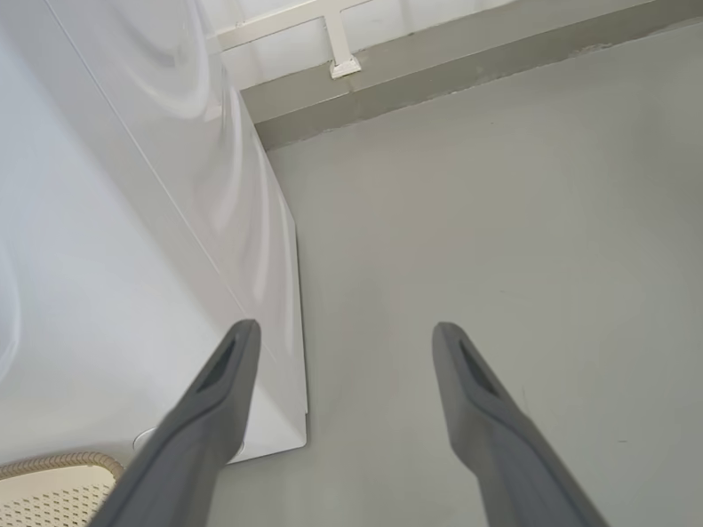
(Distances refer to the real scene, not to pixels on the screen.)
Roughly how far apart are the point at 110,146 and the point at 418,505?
14.69 inches

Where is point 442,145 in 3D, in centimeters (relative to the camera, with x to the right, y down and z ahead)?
(17.3, -22.0, 81.4)

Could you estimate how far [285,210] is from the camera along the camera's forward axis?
0.67m

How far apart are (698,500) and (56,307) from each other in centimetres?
48.8

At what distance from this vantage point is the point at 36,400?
334mm

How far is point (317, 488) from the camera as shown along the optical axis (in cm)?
42.0

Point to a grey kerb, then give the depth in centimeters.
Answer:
(520, 41), 88.8 centimeters

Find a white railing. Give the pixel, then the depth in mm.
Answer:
[333,4], 882 mm

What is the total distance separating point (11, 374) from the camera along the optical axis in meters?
0.31

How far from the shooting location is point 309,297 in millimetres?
613

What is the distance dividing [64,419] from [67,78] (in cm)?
29.0

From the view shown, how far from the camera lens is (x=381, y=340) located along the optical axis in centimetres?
52.5

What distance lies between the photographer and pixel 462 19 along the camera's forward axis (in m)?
1.02

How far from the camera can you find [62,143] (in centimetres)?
20.5

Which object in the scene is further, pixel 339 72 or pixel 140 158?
pixel 339 72

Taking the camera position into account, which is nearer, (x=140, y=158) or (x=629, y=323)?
(x=140, y=158)

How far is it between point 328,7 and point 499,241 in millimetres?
630

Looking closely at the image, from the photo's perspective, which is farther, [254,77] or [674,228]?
[254,77]

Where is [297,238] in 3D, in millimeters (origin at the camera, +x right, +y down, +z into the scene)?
(-87, -40, 719)
